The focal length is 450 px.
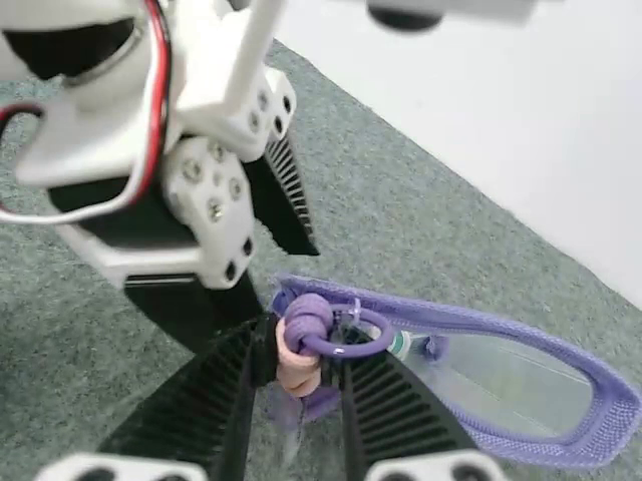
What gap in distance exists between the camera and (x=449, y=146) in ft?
1.76

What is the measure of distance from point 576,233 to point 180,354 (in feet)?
1.41

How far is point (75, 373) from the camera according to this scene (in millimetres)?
256

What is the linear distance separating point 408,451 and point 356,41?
1.767ft

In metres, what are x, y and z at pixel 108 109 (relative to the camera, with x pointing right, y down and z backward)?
(-0.050, -0.030, -0.103)

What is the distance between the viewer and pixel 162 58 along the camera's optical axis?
0.320 feet

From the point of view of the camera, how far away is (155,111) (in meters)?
0.10

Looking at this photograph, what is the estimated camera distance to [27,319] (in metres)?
0.27

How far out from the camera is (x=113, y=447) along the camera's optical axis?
7.6cm

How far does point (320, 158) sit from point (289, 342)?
0.36m

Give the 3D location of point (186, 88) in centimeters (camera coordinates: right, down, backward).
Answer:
(-3.1, -3.3, -9.7)

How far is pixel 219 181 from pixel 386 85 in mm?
478

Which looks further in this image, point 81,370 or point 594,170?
point 594,170

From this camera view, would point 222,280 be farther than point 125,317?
No

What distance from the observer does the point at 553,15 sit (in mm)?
421

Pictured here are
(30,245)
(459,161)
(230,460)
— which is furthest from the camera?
(459,161)

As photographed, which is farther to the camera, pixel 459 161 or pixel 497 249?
pixel 459 161

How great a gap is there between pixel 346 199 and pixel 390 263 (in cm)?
7.8

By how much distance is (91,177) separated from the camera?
3.95 inches

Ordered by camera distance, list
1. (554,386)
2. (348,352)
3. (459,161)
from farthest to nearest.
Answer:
1. (459,161)
2. (554,386)
3. (348,352)

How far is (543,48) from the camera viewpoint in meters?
0.44

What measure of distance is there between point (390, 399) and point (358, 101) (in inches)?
20.39

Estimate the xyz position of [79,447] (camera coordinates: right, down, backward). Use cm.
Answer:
(-13.0, 10.7, -23.4)
